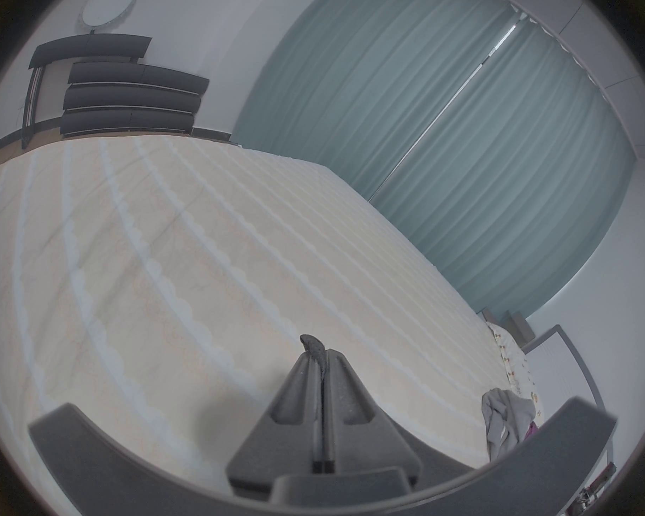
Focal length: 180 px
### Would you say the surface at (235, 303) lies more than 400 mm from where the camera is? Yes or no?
no

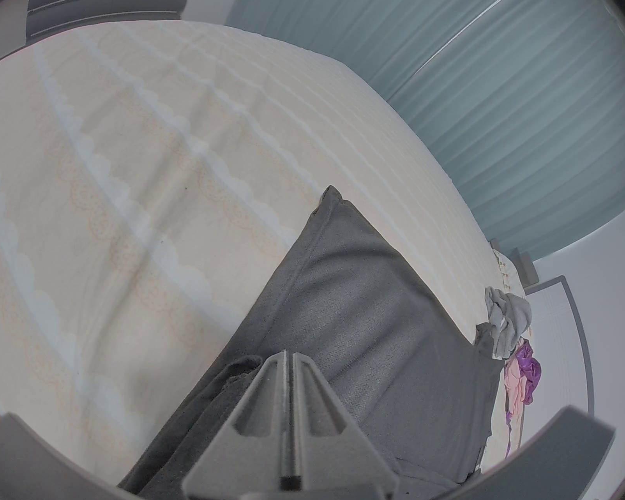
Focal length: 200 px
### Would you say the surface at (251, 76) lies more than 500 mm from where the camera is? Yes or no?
no

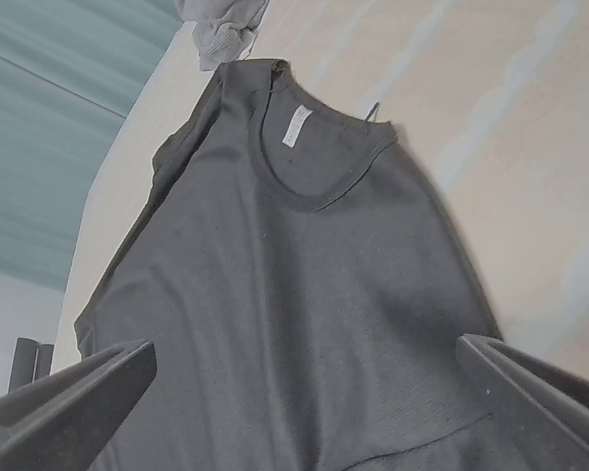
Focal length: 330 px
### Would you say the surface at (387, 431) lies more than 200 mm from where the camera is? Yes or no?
no

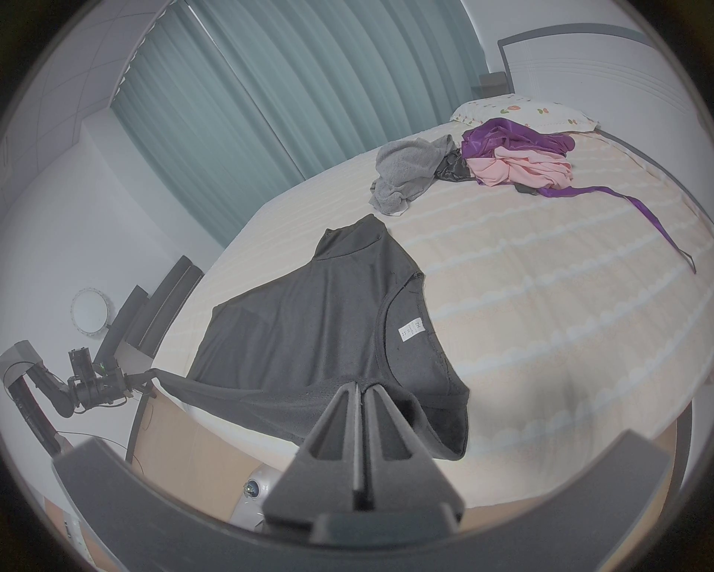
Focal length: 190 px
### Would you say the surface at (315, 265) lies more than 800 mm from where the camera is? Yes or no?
no

